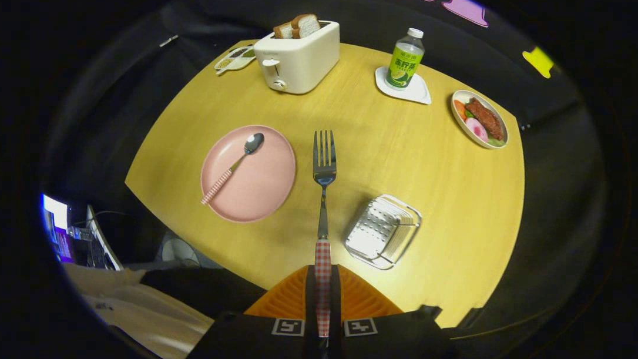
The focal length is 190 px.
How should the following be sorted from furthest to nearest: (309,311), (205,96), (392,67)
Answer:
(205,96)
(392,67)
(309,311)

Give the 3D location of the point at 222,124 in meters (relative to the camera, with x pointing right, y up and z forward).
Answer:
(-0.236, 0.160, 0.416)

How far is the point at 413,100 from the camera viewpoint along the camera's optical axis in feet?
1.25

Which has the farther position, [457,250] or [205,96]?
[205,96]

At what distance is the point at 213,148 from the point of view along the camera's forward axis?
14.32 inches

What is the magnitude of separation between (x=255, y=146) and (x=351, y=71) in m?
0.34

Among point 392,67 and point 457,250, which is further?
point 392,67

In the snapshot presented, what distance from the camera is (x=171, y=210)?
0.36m

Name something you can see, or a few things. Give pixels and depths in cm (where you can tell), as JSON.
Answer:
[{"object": "toaster", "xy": [297, 56], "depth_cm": 29.5}, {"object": "fork", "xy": [325, 168]}, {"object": "bottle", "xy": [405, 59], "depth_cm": 29.2}, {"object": "pink plate", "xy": [263, 180], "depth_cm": 35.3}, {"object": "wire cutlery holder", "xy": [383, 231]}, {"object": "spoon", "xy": [235, 165], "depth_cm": 35.8}]

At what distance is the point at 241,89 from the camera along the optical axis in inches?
17.98

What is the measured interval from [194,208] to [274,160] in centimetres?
22.1

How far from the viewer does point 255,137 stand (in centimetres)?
37.8

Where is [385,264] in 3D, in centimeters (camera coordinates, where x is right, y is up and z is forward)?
(11.3, -16.5, 28.7)

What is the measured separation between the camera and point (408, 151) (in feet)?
1.15

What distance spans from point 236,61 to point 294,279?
71.2cm

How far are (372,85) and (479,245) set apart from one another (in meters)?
0.49

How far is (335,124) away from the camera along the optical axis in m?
0.39

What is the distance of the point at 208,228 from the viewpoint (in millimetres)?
343
